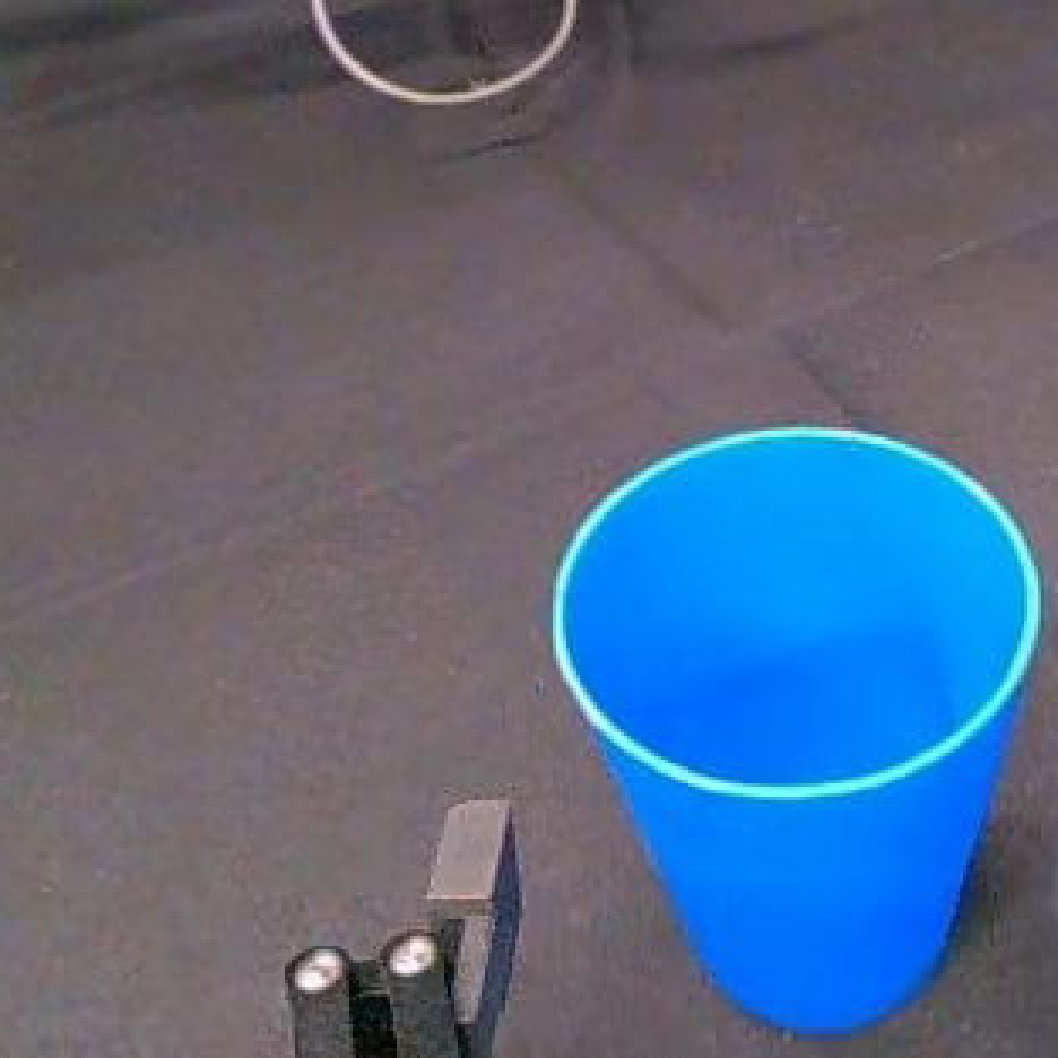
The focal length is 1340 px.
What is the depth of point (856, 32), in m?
0.488
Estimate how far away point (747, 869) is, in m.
0.167
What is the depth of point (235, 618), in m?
0.292
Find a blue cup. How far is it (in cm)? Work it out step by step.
Location: (798, 615)
Edge pixels: (715, 443), (948, 929)
Size in pixels = sqrt((948 - 715)**2 + (929 - 443)**2) = 539 px
Actual size ~ 8.1 cm
Distance from the camera = focal length * actual size / size in pixels = 1340 * 8.1 / 539 = 20.1 cm
